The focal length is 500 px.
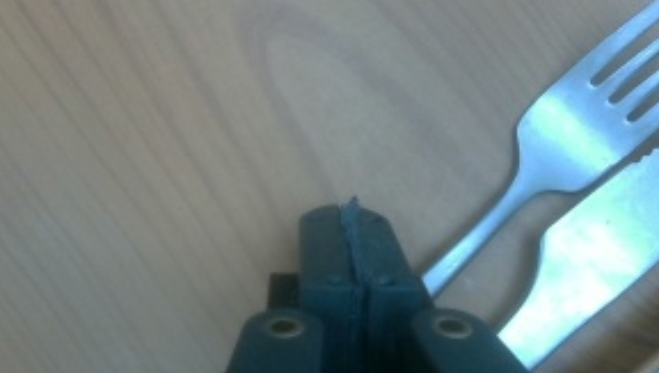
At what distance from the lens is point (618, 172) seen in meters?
0.121

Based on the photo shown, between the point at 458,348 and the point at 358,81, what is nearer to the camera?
the point at 458,348

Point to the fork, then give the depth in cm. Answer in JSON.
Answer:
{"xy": [600, 108], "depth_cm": 12.4}

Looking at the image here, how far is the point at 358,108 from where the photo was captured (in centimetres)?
11.9

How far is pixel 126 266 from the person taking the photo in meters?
0.109

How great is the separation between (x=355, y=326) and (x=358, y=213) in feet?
0.134

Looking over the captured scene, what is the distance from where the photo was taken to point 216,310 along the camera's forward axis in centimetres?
10.9

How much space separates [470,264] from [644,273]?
1.46 inches

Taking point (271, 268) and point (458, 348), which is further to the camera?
point (271, 268)

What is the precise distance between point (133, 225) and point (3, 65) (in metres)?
0.050

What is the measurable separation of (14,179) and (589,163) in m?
0.134

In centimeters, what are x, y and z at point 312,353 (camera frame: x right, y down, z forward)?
(-0.2, 2.2, 6.4)

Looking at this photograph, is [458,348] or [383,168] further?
[383,168]

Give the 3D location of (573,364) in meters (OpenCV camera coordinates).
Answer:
(0.054, 0.040, 0.111)

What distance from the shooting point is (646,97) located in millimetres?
126

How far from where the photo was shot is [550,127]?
0.122 m

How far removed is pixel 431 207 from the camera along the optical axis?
0.117m

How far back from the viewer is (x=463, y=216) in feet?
0.386
